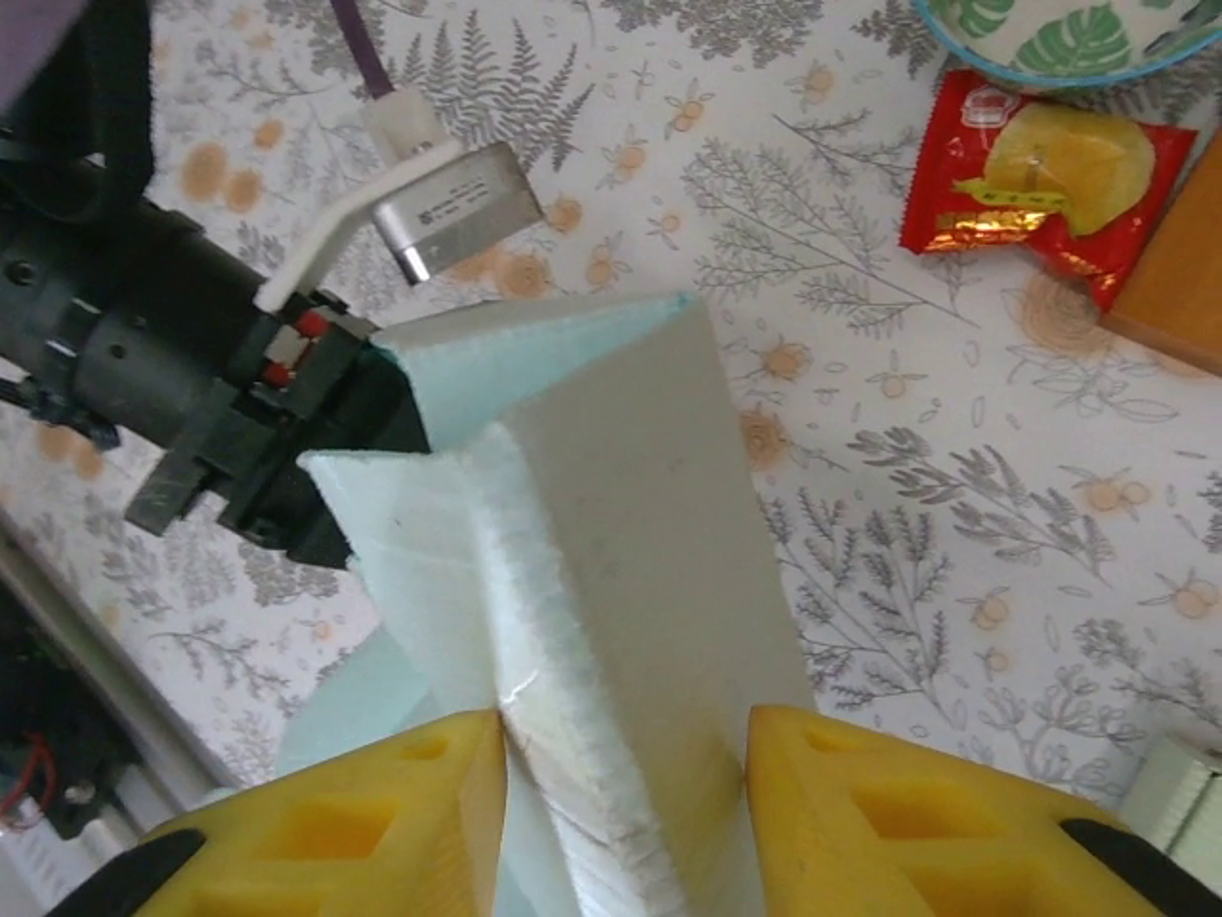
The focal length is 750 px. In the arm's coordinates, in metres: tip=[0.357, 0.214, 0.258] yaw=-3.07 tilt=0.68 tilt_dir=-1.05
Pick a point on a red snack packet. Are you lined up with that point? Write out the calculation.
Red snack packet: pixel (1072, 182)
Where the gripper would land if lowered vertically: (626, 742)
Gap right in the image ≈ 0.110 m
Gap up in the image ≈ 0.168 m
Image right, in the arm's axes = (cos(yaw), sin(yaw)) = (cos(-3.07), sin(-3.07)) = (-0.997, -0.072)
Image up, in the arm's axes = (-sin(yaw), cos(yaw)) = (0.072, -0.997)
Move = gap right × image right + gap up × image up = 0.110 × (-0.997, -0.072) + 0.168 × (0.072, -0.997) = (-0.098, -0.175) m
Target = tip + move = (0.357, 0.214) + (-0.098, -0.175) = (0.259, 0.039) m
Distance to move = √((-0.098)² + (-0.175)²) = 0.201 m
Lined up (within 0.02 m)? 0.201 ≥ 0.02, so no
